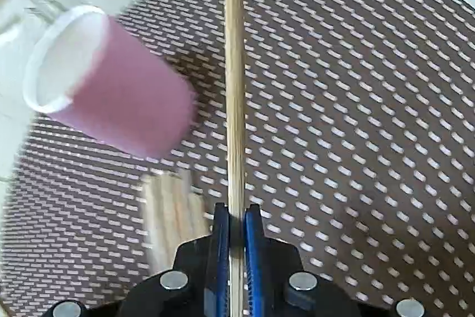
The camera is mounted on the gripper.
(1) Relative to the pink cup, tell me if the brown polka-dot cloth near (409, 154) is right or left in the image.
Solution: Right
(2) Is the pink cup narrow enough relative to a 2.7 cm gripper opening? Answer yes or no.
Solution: No
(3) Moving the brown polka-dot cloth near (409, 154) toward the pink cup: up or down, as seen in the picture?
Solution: Up
